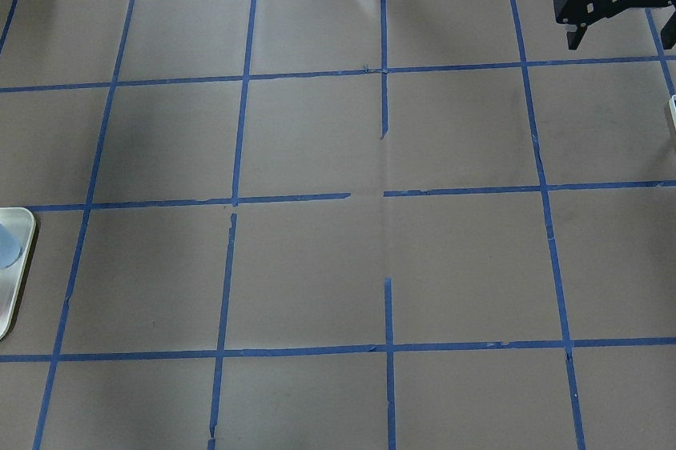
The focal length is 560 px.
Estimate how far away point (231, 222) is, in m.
0.877
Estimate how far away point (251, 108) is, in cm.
96.7
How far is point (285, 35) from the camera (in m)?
1.031
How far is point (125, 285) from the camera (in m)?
0.842
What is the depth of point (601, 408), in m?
0.739
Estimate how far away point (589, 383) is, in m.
0.750
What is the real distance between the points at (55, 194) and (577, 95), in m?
0.879
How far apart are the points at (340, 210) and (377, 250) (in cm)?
8.8
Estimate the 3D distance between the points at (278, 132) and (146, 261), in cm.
29.3
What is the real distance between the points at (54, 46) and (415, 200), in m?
0.744
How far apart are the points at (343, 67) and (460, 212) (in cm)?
34.0
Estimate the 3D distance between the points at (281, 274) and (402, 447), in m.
0.297
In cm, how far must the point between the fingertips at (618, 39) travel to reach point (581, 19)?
7.1
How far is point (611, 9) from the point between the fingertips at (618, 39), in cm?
7.8
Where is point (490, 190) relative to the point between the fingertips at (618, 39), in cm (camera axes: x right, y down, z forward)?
-6.1, 14.3, 31.8
